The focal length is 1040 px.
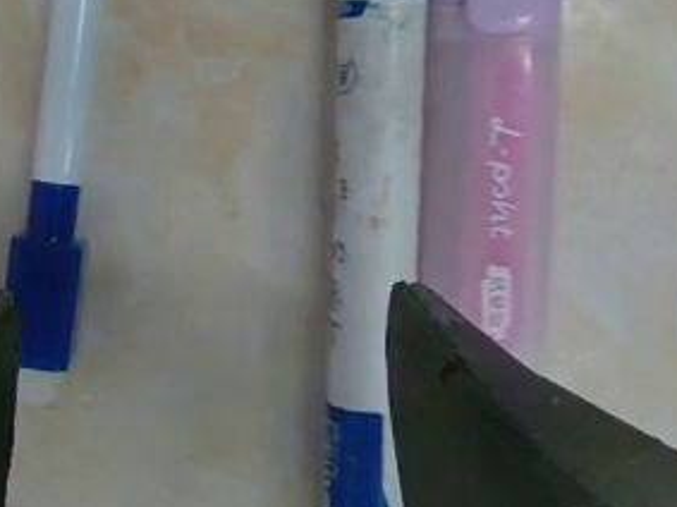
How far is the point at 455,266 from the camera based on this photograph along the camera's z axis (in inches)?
7.31

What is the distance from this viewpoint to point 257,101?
189 millimetres

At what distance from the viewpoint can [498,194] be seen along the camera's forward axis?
18.3 centimetres

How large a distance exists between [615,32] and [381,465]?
0.296 feet

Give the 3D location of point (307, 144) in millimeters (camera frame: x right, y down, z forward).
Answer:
(-6, -20, 192)

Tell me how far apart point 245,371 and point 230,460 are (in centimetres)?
1.7

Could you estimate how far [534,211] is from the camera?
0.186 metres

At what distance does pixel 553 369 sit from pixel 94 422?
0.087 metres

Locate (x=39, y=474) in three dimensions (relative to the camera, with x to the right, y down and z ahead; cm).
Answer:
(-5.7, 4.2, 19.4)

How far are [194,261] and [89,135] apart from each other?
31 mm

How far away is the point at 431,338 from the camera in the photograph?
125mm

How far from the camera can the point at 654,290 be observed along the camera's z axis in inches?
8.06

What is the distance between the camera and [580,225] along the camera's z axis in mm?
201

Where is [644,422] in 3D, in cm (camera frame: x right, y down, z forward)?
(5.7, 3.2, 20.8)

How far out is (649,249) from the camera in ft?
0.667

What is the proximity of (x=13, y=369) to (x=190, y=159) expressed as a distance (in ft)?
0.223

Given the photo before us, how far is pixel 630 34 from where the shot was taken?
197mm
